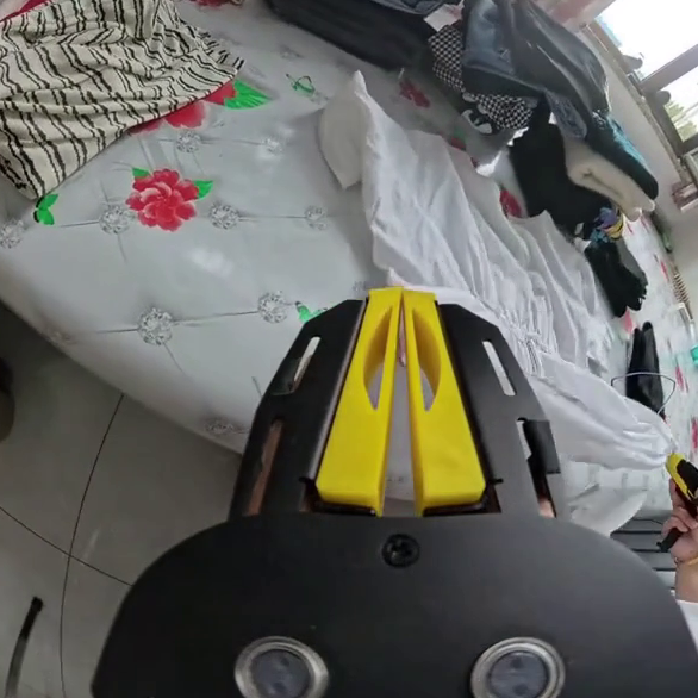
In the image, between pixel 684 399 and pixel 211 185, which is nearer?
pixel 211 185

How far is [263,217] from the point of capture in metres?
0.353

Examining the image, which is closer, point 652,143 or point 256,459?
point 256,459

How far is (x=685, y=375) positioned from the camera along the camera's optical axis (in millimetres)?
1072

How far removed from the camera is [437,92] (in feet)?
1.911

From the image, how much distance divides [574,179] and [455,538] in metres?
0.823

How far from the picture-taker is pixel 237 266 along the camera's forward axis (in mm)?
328

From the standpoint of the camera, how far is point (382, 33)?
45.7 cm

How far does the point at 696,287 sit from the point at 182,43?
8.323 ft

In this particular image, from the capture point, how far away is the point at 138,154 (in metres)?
0.293

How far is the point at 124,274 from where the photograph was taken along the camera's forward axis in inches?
10.72

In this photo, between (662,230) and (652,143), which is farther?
(662,230)

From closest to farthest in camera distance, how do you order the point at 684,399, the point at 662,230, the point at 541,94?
the point at 541,94 → the point at 684,399 → the point at 662,230

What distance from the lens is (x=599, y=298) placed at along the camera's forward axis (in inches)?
27.75

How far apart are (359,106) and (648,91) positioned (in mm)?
2052

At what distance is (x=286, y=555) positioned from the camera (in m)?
0.053

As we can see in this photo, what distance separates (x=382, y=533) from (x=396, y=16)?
767 millimetres

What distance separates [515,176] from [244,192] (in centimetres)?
62.4

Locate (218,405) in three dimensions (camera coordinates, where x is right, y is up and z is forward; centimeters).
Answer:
(-12.0, -5.4, 30.1)

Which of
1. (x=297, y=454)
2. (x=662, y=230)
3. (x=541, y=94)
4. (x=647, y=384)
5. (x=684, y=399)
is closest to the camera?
(x=297, y=454)

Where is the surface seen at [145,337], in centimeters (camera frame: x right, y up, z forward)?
(-18.2, 0.4, 27.6)

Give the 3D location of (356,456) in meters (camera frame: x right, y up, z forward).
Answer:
(0.001, -0.024, 0.073)
